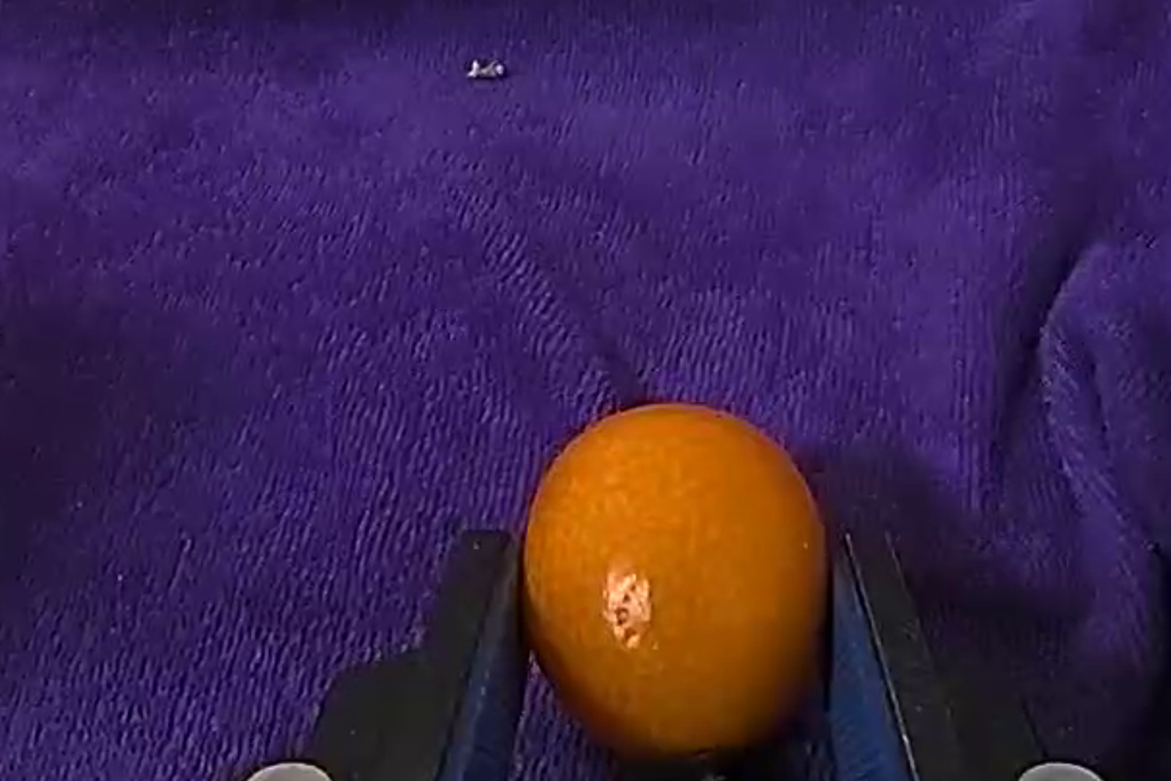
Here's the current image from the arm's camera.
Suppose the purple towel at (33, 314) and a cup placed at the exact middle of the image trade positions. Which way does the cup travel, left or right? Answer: Left.
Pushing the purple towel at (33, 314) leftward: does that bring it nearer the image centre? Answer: No.
